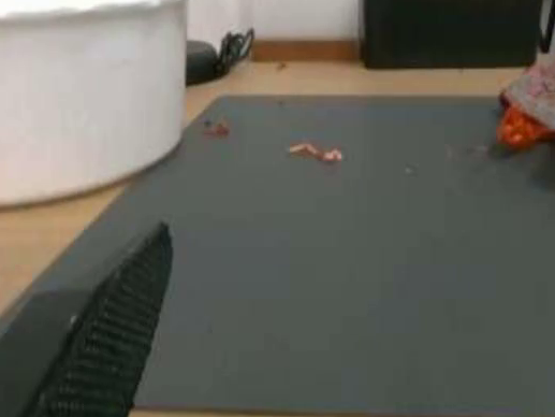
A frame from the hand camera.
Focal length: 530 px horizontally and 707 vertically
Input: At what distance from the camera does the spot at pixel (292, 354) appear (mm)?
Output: I'd say 210 mm.
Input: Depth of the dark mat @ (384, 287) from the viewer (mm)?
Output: 242 mm.
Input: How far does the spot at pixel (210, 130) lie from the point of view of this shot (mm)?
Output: Depth: 458 mm.
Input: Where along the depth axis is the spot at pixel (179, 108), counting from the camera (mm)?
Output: Depth: 415 mm.
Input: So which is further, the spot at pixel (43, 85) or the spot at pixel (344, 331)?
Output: Farther: the spot at pixel (43, 85)
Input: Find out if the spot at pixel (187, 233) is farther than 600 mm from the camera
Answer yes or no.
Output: No
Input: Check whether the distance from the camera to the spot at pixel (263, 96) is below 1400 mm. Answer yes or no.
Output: Yes
